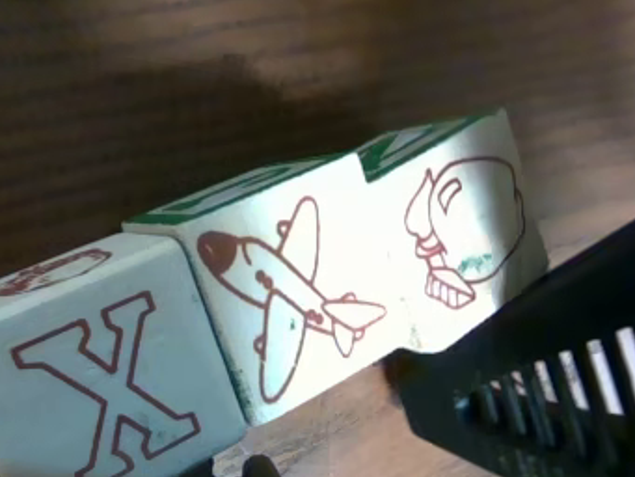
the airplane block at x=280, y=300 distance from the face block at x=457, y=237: 3.3 cm
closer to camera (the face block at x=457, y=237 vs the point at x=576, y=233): the face block at x=457, y=237
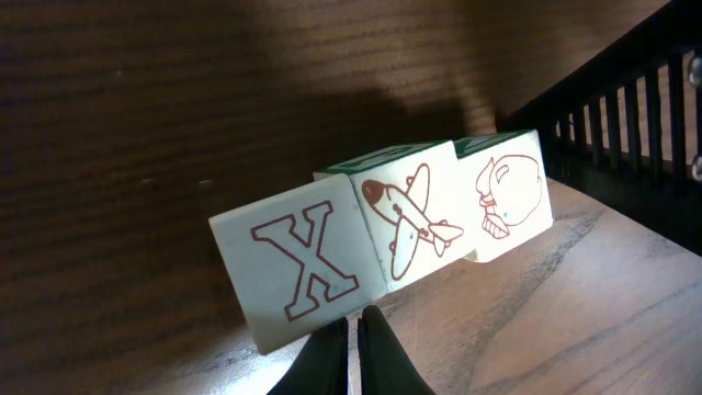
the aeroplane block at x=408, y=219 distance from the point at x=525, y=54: 9.8 cm
